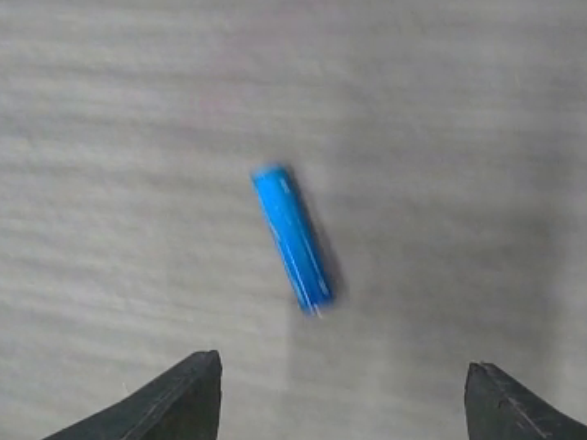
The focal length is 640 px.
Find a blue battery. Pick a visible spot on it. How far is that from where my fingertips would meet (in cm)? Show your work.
Where the fingertips would meet: at (340, 374), depth ≈ 14.9 cm
Blue battery: at (275, 187), depth ≈ 18.5 cm
Ahead = object depth - fingertip depth = 18.5 - 14.9 = 3.6 cm
Right of the fingertips ≈ -1.9 cm
Down from the fingertips ≈ -5.0 cm
Total distance = √(ahead² + right² + down²) = √(3.6² + (-1.9)² + (-5.0)²) = 6.4 cm
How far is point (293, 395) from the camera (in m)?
0.20
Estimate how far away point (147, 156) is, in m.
0.20
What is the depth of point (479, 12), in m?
0.17
